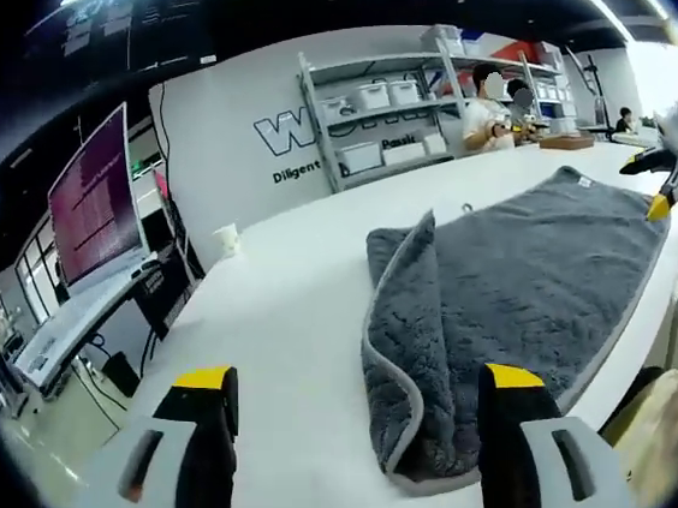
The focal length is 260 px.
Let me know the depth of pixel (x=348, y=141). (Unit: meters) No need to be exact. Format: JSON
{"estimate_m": 2.7}

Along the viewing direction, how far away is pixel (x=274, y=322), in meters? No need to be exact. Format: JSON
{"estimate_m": 0.3}

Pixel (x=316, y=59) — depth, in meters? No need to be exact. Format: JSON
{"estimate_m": 2.3}

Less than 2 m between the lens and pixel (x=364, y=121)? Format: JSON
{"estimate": false}

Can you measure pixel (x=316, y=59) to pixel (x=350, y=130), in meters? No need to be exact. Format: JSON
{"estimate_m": 1.0}

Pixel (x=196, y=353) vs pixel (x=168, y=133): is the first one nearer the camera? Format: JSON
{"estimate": true}

